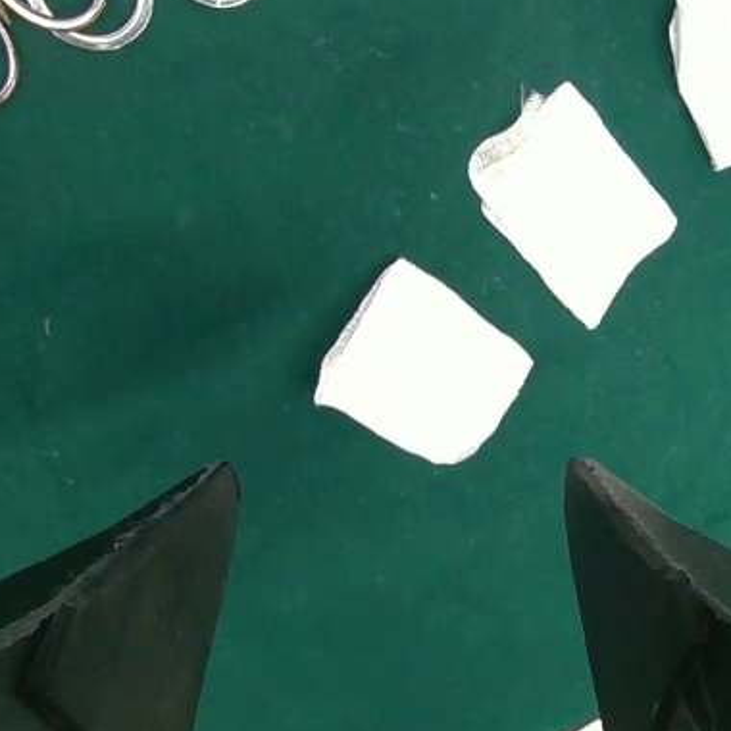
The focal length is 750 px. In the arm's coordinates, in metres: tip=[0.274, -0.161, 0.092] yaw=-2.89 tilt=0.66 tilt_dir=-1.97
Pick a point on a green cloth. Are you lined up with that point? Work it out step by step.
Green cloth: pixel (87, 289)
Spot straight below the gripper: (296, 350)
Error right in the picture ≈ -0.052 m
Error up in the picture ≈ 0.024 m
Picture right, in the arm's axes = (cos(yaw), sin(yaw)) = (cos(-2.89), sin(-2.89)) = (-0.969, -0.249)
Picture up, in the arm's axes = (-sin(yaw), cos(yaw)) = (0.249, -0.969)
Move = error right · picture right + error up · picture up = -0.052 · (-0.969, -0.249) + 0.024 · (0.249, -0.969) = (0.056, -0.010) m
New position = tip + move = (0.274, -0.161) + (0.056, -0.010) = (0.330, -0.171) m
Length of the move = √(0.056² + (-0.010)²) = 0.057 m
Lined up (within 0.02 m)? 0.057 ≥ 0.02, so no
